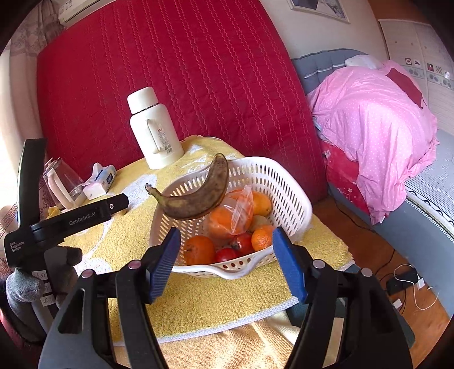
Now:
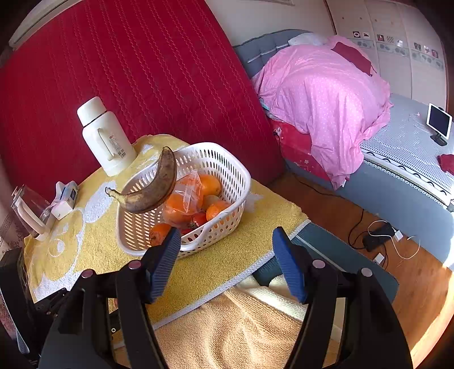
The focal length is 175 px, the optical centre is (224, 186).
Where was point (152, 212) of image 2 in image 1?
[192, 220]
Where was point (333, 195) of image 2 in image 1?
[368, 229]
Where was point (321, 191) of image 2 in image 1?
[358, 223]
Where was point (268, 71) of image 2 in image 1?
[324, 89]
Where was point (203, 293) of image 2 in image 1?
[229, 319]
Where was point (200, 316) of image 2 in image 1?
[219, 342]
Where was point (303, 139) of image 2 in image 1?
[351, 166]
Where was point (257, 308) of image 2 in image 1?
[285, 349]
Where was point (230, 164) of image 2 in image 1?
[288, 187]
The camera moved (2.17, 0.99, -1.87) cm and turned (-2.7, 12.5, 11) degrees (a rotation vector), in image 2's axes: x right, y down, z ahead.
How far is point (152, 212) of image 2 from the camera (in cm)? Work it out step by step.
Same point in image 1: (192, 220)
Lens distortion: too large to triangulate
Depth ≈ 26.5 cm
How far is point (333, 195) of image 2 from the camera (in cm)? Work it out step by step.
Same point in image 1: (368, 229)
Lens distortion: too large to triangulate
Depth ≈ 99.7 cm
